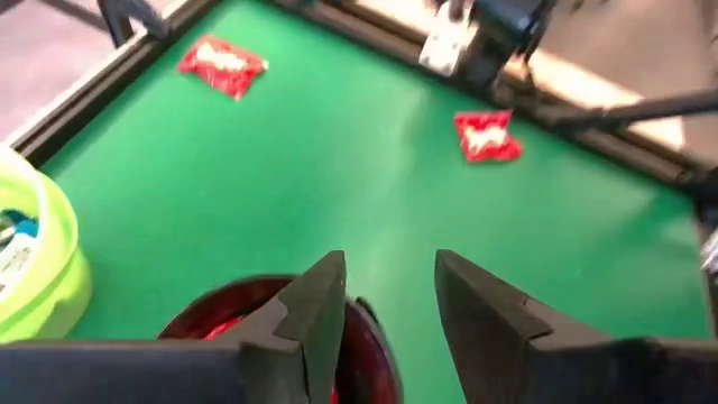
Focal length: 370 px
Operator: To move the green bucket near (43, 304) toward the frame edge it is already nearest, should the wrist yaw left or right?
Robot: right
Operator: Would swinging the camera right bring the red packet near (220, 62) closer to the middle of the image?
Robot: no
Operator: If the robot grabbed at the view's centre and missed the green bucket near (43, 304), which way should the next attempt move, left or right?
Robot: left
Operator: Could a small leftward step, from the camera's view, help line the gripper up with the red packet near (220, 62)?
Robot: yes
